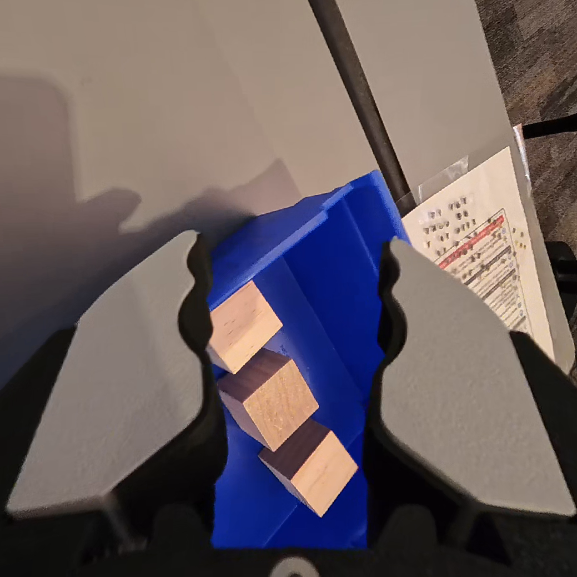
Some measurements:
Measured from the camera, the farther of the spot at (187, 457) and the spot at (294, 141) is the spot at (294, 141).
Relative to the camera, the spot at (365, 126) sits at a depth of 0.328 m.
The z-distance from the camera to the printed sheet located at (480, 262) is 0.419 m.
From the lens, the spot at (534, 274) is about 0.476 m away.
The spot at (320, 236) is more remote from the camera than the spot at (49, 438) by 0.181 m.
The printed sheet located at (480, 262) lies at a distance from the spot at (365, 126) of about 0.181 m.
